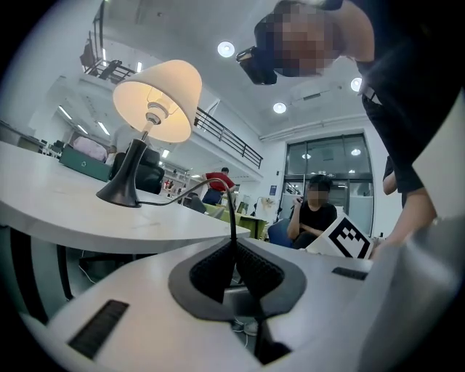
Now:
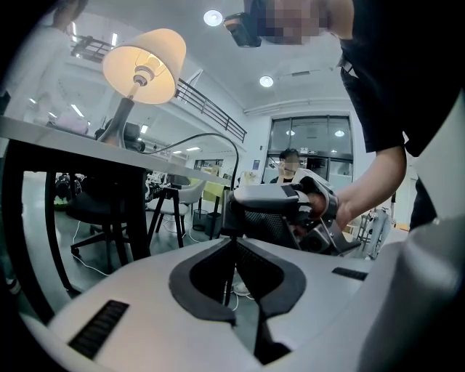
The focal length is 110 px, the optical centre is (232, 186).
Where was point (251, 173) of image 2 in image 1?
[267, 199]
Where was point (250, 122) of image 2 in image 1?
[266, 148]
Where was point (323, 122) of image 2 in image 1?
[339, 142]
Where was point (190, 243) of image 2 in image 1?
hidden
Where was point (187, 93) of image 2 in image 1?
[205, 122]
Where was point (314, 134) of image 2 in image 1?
[331, 155]
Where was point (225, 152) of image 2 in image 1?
[242, 177]
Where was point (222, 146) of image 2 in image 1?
[239, 172]
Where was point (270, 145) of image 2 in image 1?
[287, 170]
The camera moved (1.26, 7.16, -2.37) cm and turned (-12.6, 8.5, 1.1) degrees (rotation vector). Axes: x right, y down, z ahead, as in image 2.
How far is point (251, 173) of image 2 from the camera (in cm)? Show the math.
Same point in image 1: (267, 199)
Lens distortion: small
Corrected for the turn = (267, 199) rotated by (12.6, -8.5, -1.1) degrees = (250, 174)
Shift in x = 250 − 251 = -1 px, too small to triangulate
Depth by eye ≈ 465.3 cm
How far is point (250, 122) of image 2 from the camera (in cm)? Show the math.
Same point in image 1: (266, 148)
Lens distortion: too large to triangulate
Depth by eye ≈ 497.1 cm
